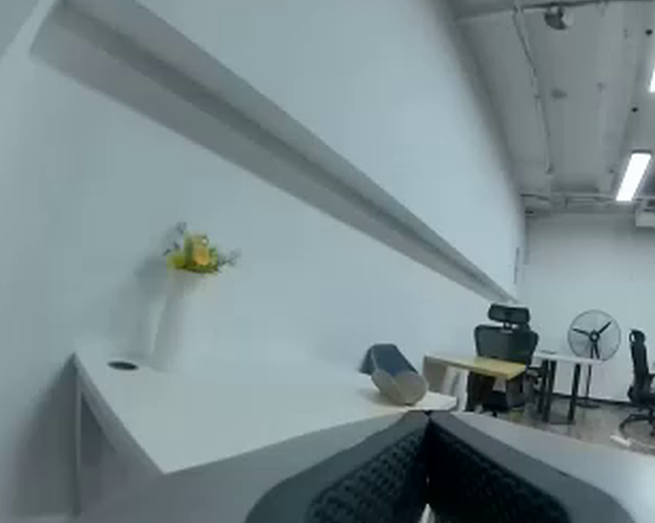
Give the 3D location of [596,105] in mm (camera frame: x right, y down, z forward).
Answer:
(2663, -1649, 2325)

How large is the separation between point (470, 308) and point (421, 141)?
79.67 inches

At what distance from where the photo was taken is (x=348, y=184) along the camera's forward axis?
1397mm

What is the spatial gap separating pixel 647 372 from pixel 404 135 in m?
3.815

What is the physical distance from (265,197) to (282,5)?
617 millimetres

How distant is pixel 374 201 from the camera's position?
155.9 cm

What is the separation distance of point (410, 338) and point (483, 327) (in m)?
0.879

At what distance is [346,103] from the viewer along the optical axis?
1.130m

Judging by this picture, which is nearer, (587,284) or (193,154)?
(193,154)

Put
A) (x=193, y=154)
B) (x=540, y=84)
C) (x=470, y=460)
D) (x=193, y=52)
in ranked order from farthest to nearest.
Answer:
(x=540, y=84) > (x=193, y=154) > (x=193, y=52) > (x=470, y=460)

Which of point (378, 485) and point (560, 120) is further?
point (560, 120)

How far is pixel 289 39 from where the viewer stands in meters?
0.897

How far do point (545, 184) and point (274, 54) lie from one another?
438.2 cm

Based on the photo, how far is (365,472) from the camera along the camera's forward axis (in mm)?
77

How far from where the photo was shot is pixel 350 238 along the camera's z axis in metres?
1.494

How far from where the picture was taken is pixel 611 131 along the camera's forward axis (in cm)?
254.3

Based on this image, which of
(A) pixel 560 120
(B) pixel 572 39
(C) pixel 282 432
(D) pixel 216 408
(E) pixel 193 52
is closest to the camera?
(C) pixel 282 432

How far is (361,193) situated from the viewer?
147.2 centimetres

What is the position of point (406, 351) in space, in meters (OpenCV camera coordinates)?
(0.485, 0.582, 1.986)

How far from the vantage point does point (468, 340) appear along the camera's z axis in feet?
9.935

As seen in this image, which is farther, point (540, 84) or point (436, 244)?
point (540, 84)

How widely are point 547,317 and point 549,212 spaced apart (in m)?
1.783

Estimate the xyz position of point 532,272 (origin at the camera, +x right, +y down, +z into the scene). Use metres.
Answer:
(3.237, 0.201, 4.443)
